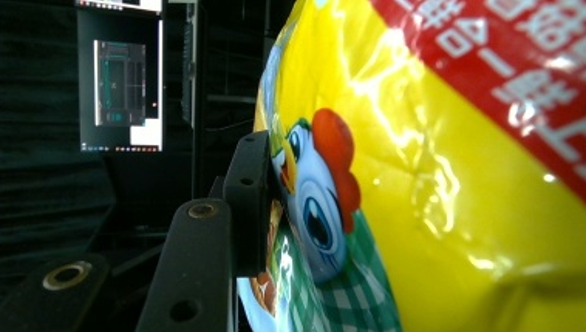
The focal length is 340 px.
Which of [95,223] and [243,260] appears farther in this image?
[95,223]

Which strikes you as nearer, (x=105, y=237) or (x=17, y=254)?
(x=105, y=237)

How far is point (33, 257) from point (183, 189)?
110.1 centimetres

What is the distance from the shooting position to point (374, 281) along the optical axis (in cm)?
6.6

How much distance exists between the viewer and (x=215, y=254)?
72 millimetres

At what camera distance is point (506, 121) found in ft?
0.151

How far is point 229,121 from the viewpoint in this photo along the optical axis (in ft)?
6.261

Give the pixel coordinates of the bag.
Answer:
(446, 176)

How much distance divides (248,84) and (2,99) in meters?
1.450

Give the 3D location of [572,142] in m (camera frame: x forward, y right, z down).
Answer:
(0.041, 0.035, -0.003)

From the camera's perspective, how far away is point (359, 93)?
66 millimetres

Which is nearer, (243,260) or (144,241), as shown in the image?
(243,260)

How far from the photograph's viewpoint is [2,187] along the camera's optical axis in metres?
1.992

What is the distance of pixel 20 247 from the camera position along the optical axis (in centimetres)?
206.4

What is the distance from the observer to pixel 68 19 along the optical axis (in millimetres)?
1937

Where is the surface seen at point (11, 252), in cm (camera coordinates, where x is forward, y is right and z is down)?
(205.6, -172.4, 53.0)

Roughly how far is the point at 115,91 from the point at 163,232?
822 millimetres

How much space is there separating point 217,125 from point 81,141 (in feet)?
2.204
